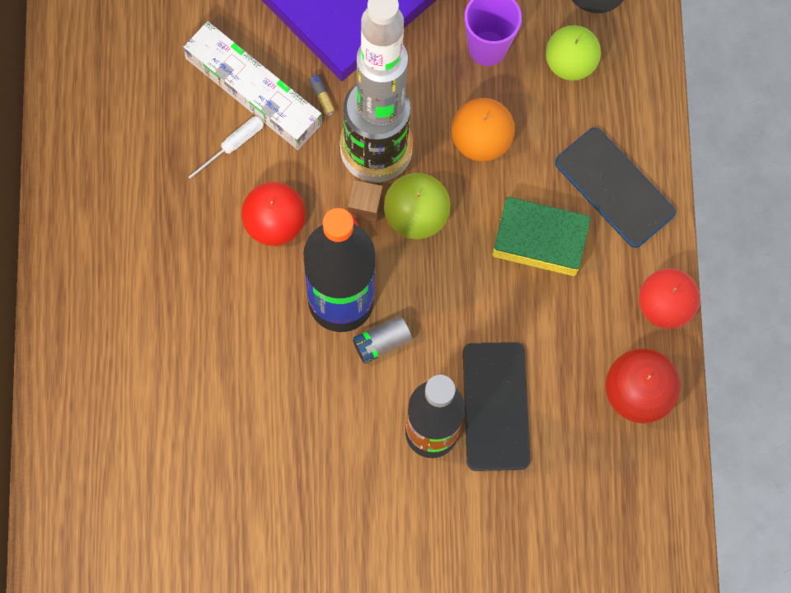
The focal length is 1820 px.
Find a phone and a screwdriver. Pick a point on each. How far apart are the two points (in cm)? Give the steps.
Phone: pixel (615, 187), depth ≈ 213.9 cm
Screwdriver: pixel (236, 139), depth ≈ 213.7 cm
Gap across the image ≈ 44.7 cm
Depth gap = 213.9 - 213.7 = 0.2 cm
Straight-line distance = √(gap across the image² + depth gap²) = √(44.7² + 0.2²) = 44.7 cm
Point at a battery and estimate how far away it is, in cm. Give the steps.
Position in the image: (322, 95)
Opposite edges: (313, 75), (331, 115)
Apparent span = √((331 - 313)² + (115 - 75)²) = 44 px
True span ≈ 5.3 cm
Depth = focal length × true span / apparent span = 1820 × 5.3 / 44 = 219.2 cm
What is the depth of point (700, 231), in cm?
278.1
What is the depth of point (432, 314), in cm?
210.3
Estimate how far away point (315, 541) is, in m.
2.03
